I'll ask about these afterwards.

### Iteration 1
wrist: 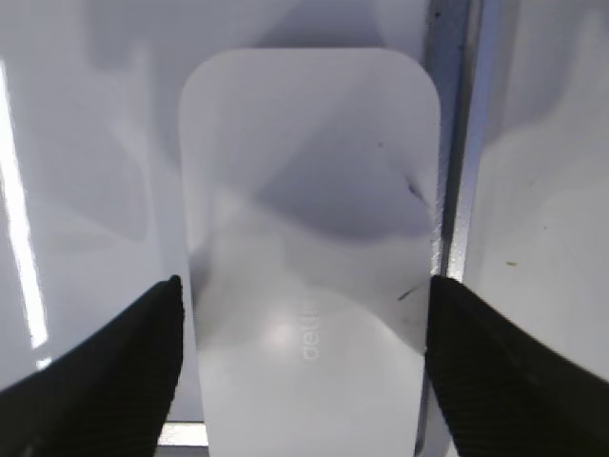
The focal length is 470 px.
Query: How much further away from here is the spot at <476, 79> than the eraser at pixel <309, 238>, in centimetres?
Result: 2.1 centimetres
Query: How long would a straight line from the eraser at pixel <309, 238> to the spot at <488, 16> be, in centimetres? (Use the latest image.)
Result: 8.0 centimetres

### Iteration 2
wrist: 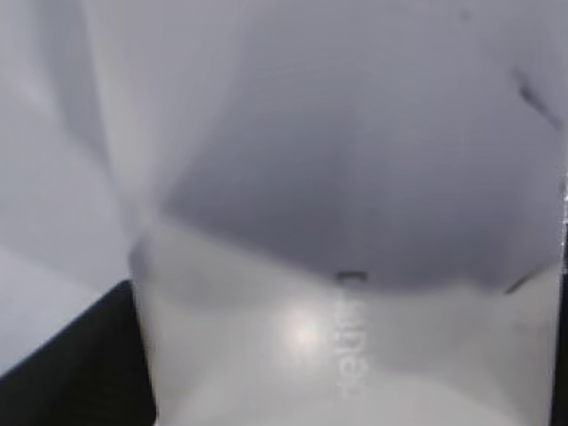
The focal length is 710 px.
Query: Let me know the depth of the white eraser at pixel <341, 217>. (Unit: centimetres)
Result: 9.6 centimetres
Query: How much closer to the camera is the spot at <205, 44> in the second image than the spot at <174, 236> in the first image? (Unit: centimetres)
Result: 6.1 centimetres
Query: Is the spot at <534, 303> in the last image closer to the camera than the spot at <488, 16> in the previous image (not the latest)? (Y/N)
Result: Y
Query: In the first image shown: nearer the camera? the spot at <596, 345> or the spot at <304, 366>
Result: the spot at <304, 366>
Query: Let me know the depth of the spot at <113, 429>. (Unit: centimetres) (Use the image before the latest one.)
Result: 7.8 centimetres
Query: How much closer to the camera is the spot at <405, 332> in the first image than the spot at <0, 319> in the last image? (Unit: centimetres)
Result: 2.6 centimetres
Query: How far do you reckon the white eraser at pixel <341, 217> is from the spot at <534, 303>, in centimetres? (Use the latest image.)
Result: 3.1 centimetres
